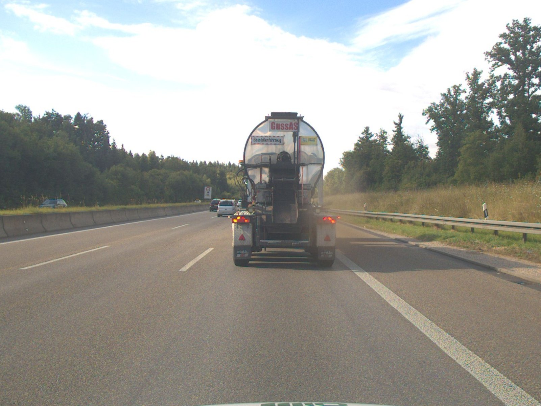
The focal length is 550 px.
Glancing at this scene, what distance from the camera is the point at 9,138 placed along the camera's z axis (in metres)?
62.5

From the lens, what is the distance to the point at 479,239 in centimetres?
1892

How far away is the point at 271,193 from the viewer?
12977 mm

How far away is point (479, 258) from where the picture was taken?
1499 cm

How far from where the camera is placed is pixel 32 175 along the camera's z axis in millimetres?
70994

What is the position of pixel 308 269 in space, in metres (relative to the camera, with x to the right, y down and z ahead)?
(0.87, 1.45, 12.51)

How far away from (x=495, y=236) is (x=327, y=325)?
45.7 feet

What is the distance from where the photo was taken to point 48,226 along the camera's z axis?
25.2 meters

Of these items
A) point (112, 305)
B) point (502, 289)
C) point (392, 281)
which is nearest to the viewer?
point (112, 305)

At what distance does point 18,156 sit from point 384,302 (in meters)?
65.7

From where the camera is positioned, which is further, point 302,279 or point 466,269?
point 466,269

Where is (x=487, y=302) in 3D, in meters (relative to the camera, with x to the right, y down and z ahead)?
(3.37, 1.47, 8.46)

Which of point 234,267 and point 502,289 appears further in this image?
point 234,267

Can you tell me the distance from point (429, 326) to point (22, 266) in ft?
31.2

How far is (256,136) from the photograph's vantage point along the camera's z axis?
43.3ft

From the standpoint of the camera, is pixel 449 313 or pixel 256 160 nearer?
pixel 449 313

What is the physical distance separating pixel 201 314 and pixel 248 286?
2.61m

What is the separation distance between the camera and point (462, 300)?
8.53 metres

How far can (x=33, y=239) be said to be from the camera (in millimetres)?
20755

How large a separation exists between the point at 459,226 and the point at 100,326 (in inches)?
754

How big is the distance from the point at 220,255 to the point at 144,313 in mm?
8176

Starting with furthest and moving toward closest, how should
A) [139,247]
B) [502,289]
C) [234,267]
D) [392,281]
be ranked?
[139,247]
[234,267]
[392,281]
[502,289]

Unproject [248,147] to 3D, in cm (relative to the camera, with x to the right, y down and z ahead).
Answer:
(-53, -129, 1319)
